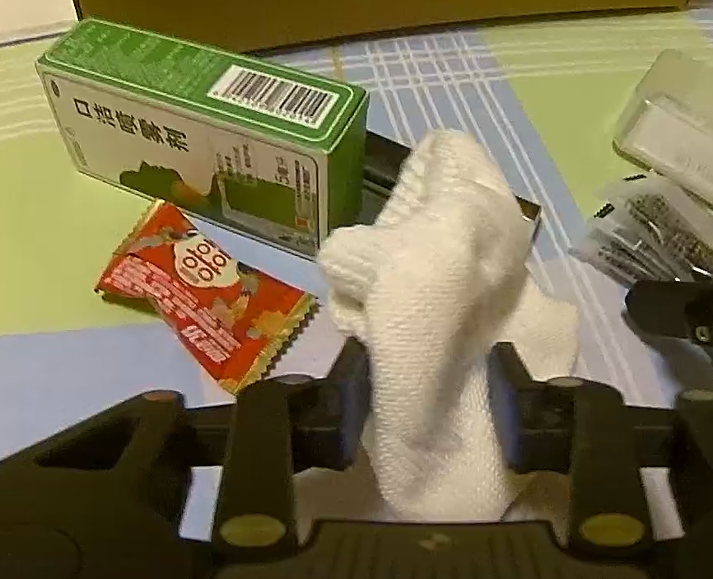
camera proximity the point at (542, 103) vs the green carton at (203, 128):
the green carton at (203, 128)
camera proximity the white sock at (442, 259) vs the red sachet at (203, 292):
the white sock
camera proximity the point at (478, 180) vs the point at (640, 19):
the point at (478, 180)
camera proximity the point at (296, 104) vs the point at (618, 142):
the point at (296, 104)
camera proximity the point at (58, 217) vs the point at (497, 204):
the point at (497, 204)
